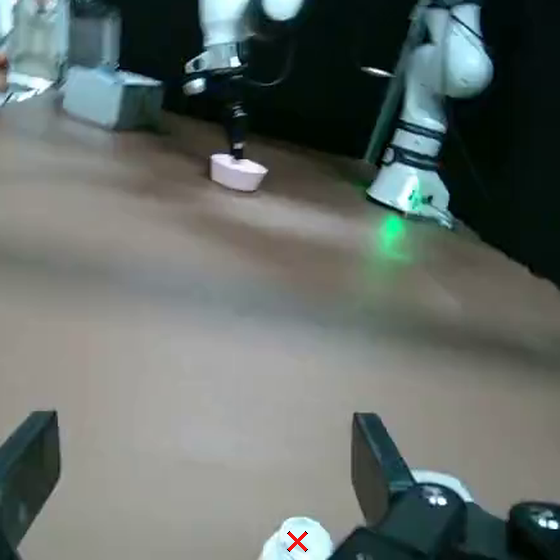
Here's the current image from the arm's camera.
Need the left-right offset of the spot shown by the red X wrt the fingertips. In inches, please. right by 1.4
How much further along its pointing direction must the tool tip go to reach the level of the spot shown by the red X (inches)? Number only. 2.7
